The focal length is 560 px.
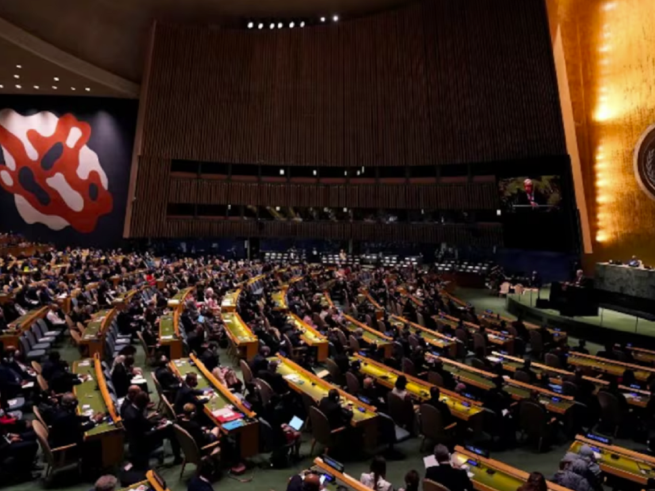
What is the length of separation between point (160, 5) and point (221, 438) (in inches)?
1074

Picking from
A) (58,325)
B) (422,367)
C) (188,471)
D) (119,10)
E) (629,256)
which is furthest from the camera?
(119,10)

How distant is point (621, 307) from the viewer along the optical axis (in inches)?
682

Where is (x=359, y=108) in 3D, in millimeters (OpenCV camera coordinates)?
(1750, -7592, 30951)

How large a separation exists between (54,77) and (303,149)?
13.4 m

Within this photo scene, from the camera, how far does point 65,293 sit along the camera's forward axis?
52.9 ft

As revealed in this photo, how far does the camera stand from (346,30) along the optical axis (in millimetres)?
30972

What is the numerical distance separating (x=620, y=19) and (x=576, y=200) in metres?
6.88

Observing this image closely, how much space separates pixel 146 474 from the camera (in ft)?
18.2

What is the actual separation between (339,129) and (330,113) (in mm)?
1072

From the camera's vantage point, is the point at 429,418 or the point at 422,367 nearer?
the point at 429,418

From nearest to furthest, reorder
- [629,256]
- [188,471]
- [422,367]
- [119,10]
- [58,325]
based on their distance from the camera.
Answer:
[188,471] < [422,367] < [58,325] < [629,256] < [119,10]

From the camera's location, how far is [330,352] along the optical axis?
12667 mm

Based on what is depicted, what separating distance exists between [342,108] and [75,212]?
16595 millimetres

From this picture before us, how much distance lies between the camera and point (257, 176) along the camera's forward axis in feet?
107

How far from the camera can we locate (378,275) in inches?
969

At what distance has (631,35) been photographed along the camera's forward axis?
20920 millimetres

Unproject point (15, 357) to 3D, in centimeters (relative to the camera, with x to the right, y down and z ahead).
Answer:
(-554, 198, 963)

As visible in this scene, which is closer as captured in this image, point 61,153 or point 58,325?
point 58,325

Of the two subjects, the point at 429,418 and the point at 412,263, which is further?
the point at 412,263

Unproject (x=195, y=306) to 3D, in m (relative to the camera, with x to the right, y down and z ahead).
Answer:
(-3.69, 1.69, 15.42)

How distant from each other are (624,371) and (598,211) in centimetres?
1408

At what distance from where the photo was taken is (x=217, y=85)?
103 feet
